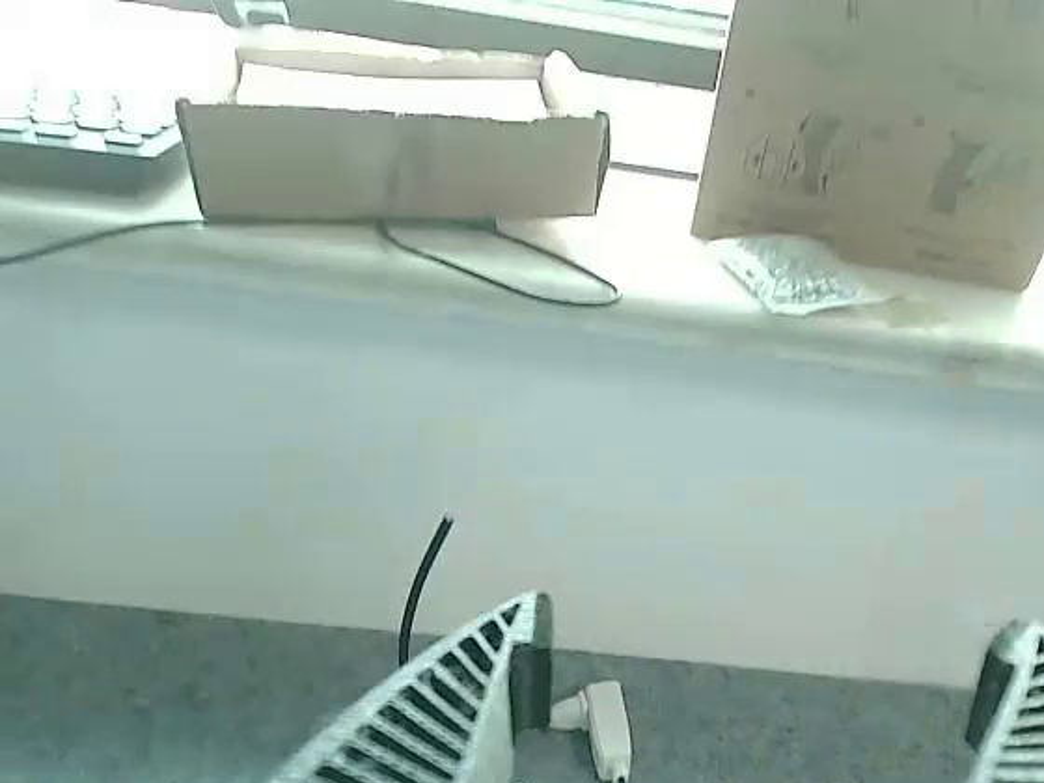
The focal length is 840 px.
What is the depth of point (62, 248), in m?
0.368
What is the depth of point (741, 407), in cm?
44.1
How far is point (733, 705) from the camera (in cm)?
52.9
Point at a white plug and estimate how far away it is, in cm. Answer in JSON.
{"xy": [593, 709], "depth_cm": 47.8}
